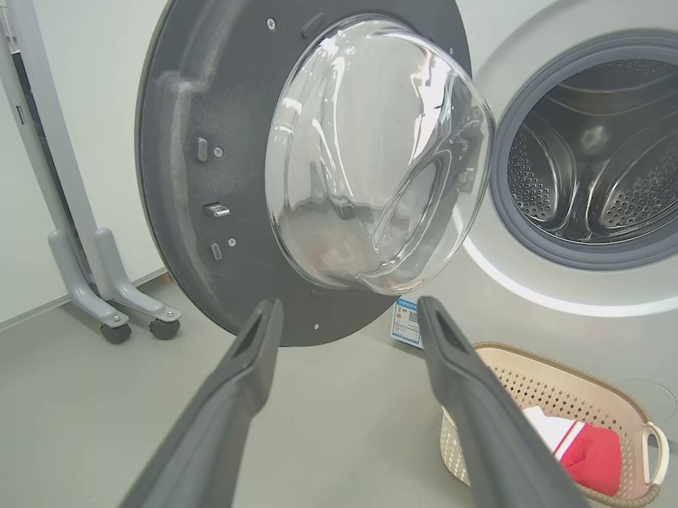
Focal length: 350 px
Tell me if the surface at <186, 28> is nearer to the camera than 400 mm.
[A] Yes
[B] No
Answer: A
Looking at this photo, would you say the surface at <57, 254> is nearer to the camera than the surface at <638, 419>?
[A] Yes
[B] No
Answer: B
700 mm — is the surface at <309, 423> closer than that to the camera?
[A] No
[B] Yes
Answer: B
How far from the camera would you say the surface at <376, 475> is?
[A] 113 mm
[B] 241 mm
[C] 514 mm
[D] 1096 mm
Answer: C
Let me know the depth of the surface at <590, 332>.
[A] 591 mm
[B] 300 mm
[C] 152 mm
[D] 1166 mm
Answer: A
